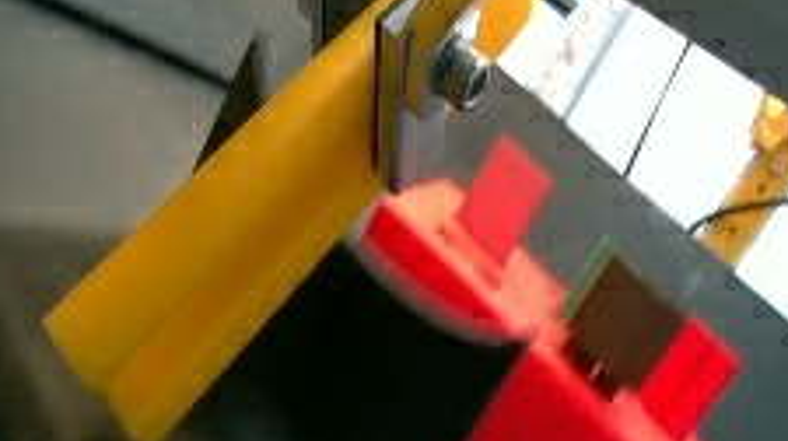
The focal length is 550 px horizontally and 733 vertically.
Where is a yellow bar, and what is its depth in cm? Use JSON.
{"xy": [152, 327], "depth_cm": 10.9}
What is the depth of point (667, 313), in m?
0.26
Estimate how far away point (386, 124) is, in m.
0.13
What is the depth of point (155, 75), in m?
0.35
